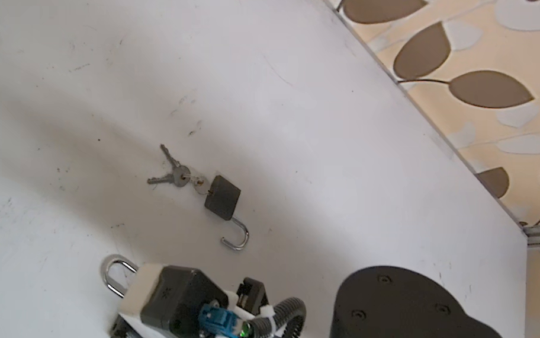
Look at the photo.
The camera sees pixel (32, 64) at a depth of 28.6 cm.
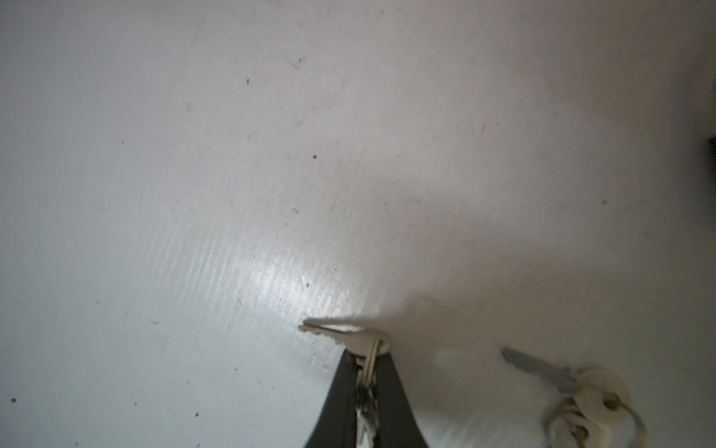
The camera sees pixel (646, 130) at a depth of 8.0 cm.
